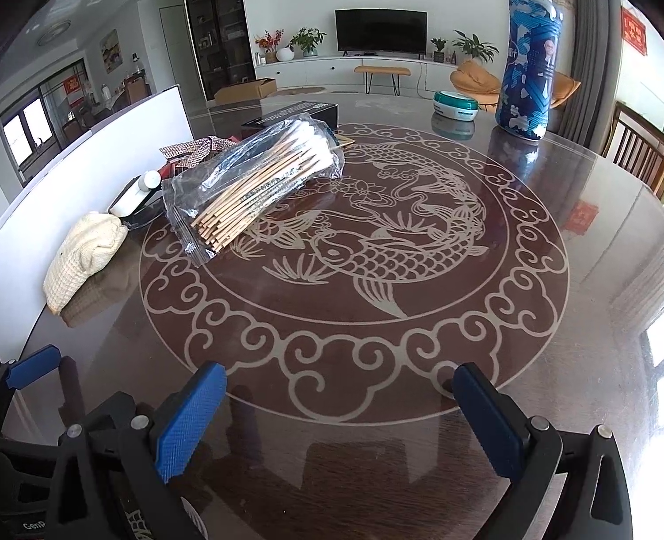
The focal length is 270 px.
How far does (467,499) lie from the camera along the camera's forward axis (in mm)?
72

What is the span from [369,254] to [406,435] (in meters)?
0.105

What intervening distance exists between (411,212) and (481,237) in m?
0.054

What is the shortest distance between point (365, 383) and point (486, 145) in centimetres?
31.8

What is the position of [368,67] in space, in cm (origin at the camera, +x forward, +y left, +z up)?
(196.1, -31.7, 186.2)

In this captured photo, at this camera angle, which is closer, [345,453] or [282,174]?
[345,453]

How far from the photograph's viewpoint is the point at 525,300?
0.436 ft

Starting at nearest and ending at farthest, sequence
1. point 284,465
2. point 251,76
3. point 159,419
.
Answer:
1. point 159,419
2. point 284,465
3. point 251,76

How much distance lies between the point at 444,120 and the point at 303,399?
400mm

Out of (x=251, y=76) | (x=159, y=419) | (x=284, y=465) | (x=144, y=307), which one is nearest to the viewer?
(x=159, y=419)

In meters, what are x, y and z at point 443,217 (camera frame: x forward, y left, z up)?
(0.184, -0.081, 0.039)

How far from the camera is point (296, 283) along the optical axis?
15.5 centimetres

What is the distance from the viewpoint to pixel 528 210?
7.41 inches

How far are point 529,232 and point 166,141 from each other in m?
0.434

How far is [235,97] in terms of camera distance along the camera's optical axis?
233.3 cm

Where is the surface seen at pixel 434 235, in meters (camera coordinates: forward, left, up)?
(0.173, -0.069, 0.024)

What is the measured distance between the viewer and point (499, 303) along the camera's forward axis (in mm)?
134

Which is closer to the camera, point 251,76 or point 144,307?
point 144,307

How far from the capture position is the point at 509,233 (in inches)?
6.72

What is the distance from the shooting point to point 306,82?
2.376m

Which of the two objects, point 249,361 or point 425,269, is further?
point 425,269

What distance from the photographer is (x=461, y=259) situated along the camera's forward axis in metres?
0.157

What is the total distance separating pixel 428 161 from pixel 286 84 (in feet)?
9.772
